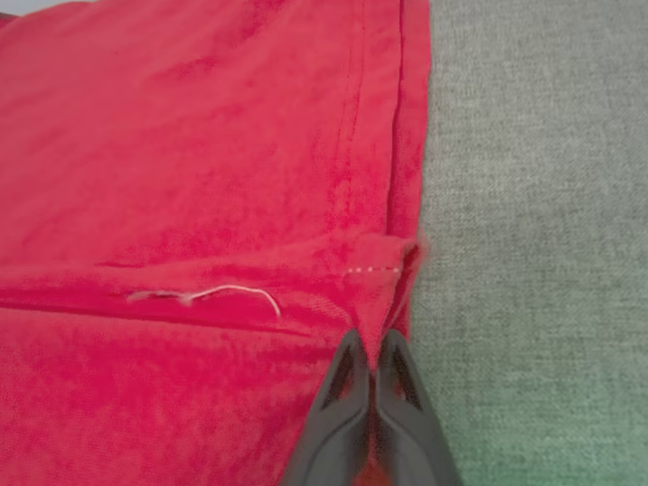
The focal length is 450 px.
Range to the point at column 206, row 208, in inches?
5.3 inches
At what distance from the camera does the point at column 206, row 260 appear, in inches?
4.9 inches
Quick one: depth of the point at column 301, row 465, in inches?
2.5 inches
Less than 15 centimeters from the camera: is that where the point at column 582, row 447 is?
yes
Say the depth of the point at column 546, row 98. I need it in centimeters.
13.5 centimeters
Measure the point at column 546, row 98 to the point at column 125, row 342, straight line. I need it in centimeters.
14.1 centimeters
